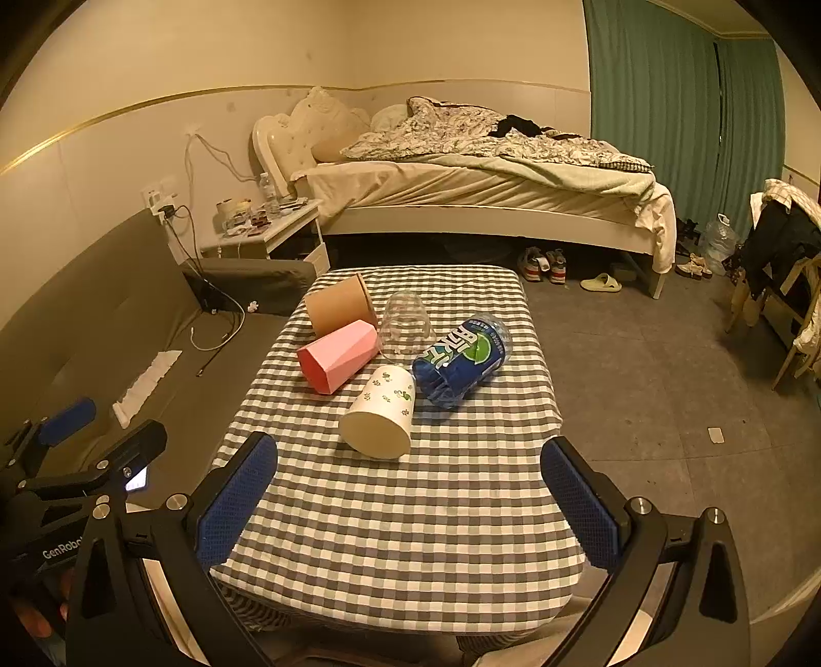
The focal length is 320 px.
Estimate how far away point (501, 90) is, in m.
1.946
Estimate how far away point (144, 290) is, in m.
0.752
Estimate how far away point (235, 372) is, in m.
0.731
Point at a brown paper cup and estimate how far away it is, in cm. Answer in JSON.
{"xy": [340, 304], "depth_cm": 42.1}
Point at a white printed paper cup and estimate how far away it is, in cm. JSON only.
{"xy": [374, 427], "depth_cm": 28.4}
